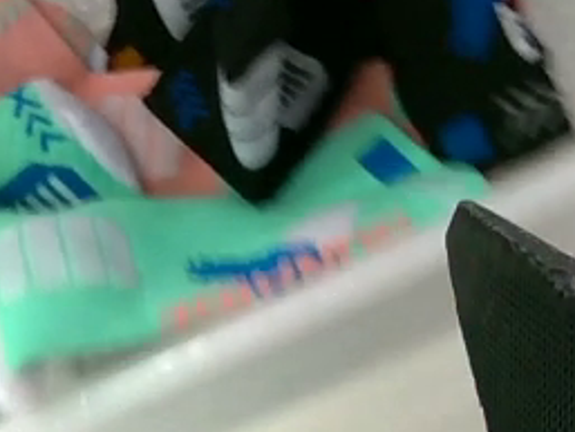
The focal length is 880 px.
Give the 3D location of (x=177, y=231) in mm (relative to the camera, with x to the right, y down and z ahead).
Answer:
(-45, 6, 358)

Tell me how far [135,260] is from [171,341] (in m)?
0.037

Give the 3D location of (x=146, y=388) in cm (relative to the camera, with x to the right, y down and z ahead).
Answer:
(-4.9, 5.8, 30.6)

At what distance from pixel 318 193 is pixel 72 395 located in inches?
5.24

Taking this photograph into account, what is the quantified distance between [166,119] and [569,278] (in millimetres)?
309

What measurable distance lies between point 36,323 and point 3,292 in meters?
0.019

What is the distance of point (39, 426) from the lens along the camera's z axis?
0.306 m

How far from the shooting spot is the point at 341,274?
1.014 feet

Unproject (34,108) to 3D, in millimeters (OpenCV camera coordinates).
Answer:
(-114, -48, 385)

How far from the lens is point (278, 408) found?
0.401m

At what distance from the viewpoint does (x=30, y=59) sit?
0.412 metres

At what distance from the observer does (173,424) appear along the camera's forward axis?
0.405 m

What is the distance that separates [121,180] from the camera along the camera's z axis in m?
0.393

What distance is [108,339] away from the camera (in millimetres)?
301

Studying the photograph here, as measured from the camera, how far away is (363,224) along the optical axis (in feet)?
1.099

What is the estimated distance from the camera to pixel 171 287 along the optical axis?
323 mm

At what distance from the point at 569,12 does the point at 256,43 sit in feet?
0.511

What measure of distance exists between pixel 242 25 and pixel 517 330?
23.2 cm
